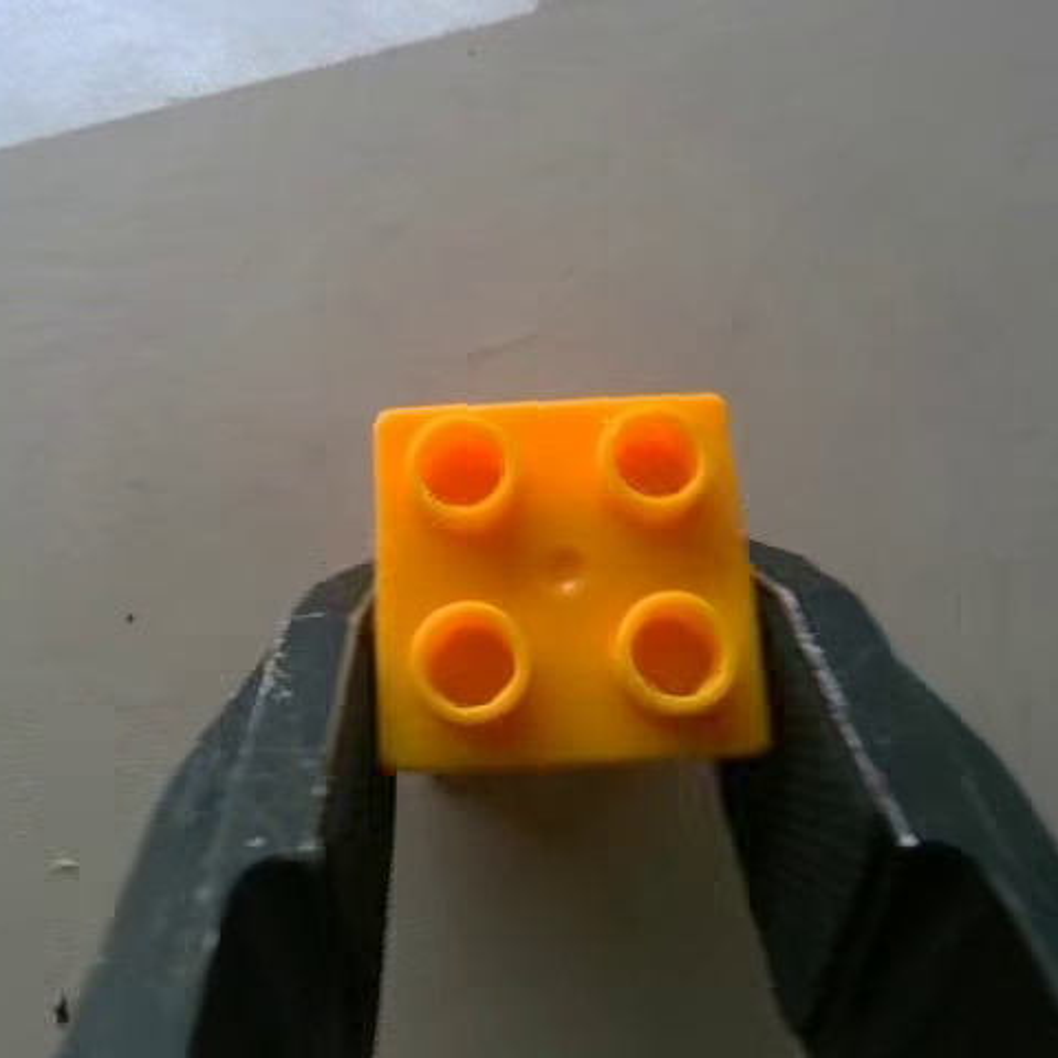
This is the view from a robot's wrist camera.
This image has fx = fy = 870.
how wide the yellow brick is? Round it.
about 3 cm
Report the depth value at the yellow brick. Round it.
about 8 cm
